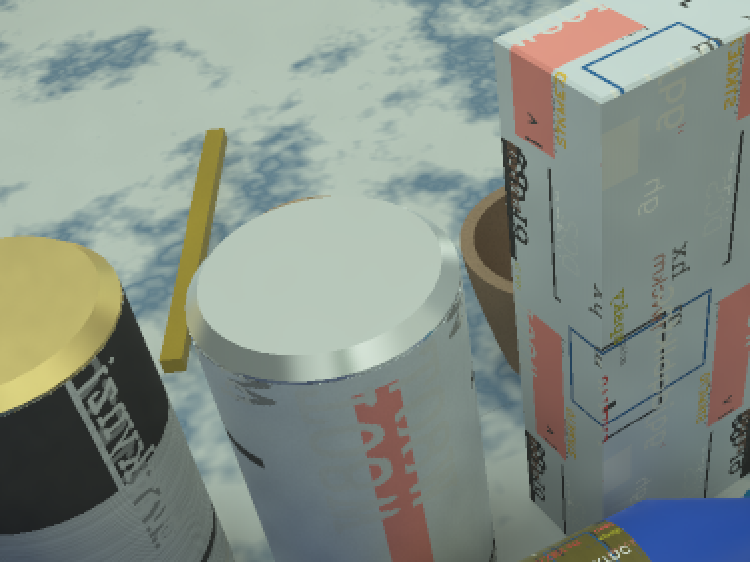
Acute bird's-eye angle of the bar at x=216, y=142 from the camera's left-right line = 90 degrees
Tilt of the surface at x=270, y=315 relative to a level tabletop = 0 degrees
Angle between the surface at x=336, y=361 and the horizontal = 44 degrees
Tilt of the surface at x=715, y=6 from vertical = 90 degrees
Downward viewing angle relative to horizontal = 39 degrees
